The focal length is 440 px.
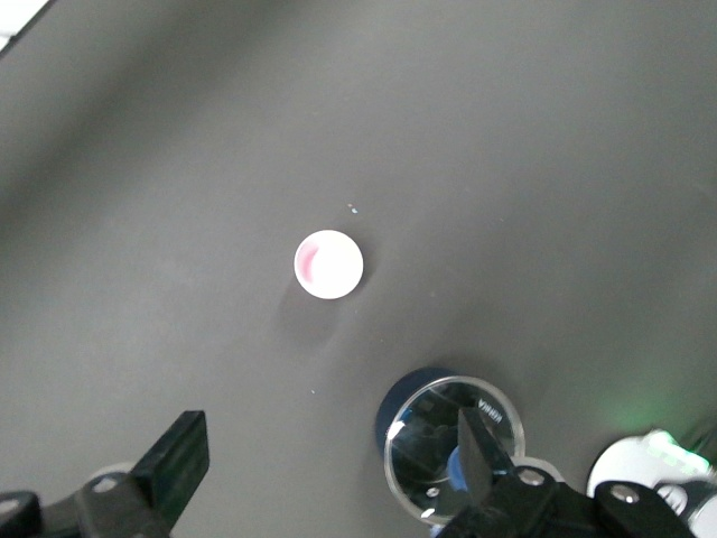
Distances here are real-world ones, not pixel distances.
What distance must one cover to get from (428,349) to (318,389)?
0.155m

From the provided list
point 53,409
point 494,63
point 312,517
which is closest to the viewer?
point 53,409

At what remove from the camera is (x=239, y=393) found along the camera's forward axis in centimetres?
53.3

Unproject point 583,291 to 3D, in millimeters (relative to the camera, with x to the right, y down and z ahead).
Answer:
(323, 27, 631)

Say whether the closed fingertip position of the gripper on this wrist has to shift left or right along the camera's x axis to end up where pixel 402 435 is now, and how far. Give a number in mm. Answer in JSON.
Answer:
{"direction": "right", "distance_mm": 56}

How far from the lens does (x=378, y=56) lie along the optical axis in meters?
0.585

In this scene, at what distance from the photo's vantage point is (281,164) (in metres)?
0.555

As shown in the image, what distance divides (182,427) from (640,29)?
0.839 metres

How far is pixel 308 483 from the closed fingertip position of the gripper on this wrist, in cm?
43.4

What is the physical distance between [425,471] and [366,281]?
237 mm

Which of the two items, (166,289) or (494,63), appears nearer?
(166,289)

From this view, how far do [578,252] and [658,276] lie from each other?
0.462 feet

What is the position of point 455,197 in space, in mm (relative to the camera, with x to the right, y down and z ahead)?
(129, -105, 599)

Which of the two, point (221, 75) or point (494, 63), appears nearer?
point (221, 75)

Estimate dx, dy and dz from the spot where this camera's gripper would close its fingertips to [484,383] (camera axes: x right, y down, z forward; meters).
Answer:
(0.154, 0.067, 0.344)

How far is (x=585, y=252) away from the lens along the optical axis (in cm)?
63.5

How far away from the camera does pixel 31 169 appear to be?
498 millimetres

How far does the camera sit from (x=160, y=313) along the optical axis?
0.519 meters

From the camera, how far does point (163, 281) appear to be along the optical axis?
1.710ft

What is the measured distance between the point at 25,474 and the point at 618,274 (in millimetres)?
811

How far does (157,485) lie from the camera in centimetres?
11.5

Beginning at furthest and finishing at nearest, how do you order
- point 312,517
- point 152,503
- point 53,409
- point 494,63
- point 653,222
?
1. point 653,222
2. point 494,63
3. point 312,517
4. point 53,409
5. point 152,503

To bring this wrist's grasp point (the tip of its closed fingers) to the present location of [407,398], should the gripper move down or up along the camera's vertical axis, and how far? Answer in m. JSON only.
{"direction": "down", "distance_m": 0.088}

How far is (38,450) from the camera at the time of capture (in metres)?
0.488

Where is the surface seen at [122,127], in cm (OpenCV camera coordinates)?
(-28.9, -17.6, 51.9)

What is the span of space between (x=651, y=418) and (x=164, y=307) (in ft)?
2.310

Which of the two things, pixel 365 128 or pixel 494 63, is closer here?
pixel 365 128
